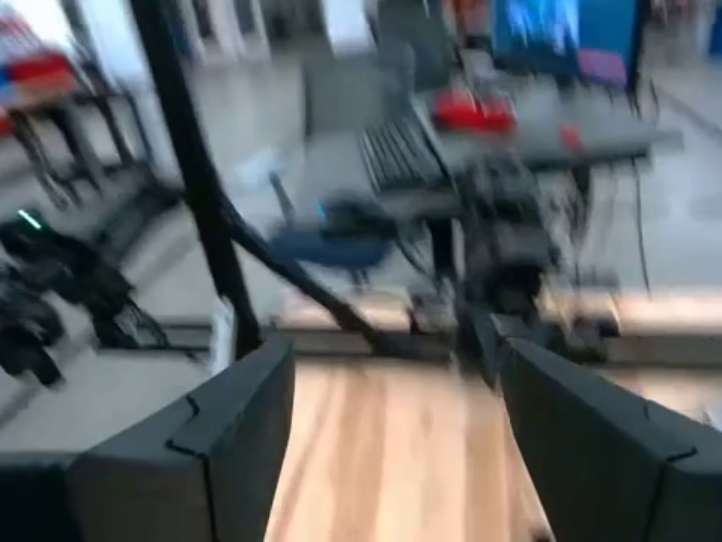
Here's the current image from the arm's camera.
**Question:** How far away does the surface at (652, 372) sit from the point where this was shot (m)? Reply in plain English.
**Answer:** In camera coordinates, the surface at (652, 372) has a depth of 0.627 meters.

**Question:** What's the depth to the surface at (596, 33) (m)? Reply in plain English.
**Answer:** The estimated depth of the surface at (596, 33) from the camera is 0.813 meters.

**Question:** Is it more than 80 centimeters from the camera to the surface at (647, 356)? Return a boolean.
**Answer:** False

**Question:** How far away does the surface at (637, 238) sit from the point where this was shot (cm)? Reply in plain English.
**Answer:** The camera is separated from the surface at (637, 238) by 251.0 centimeters.

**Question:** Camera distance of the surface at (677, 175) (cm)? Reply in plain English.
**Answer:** The surface at (677, 175) sits 311.3 centimeters from the camera.

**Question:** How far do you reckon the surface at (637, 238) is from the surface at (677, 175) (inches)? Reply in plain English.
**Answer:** The segment joining the surface at (637, 238) and the surface at (677, 175) has a length of 37.7 inches.

